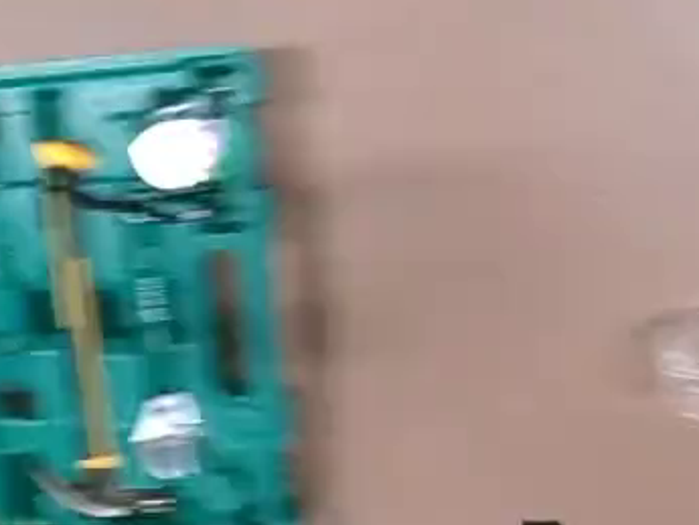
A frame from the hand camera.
I'd like the distance from the camera to the point at (146, 201).

50.6 cm

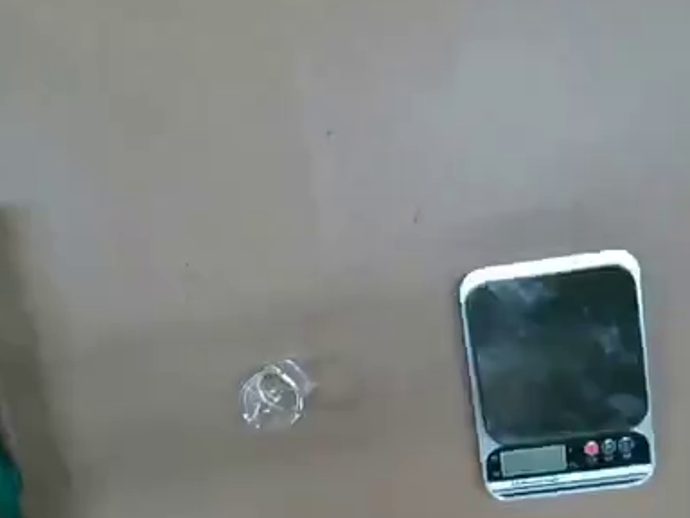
I'd like the distance from the camera to the point at (88, 177).

61.8 cm

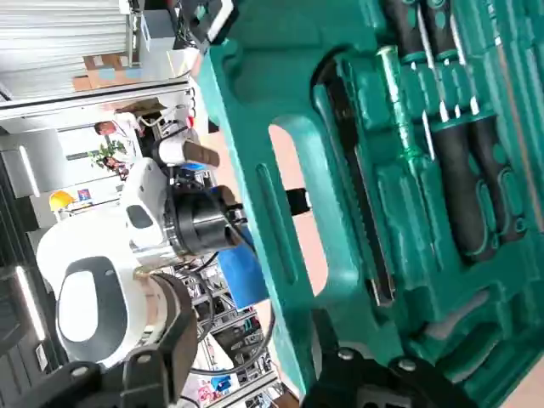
I'd like the distance from the camera to the point at (461, 164).

19.4 cm

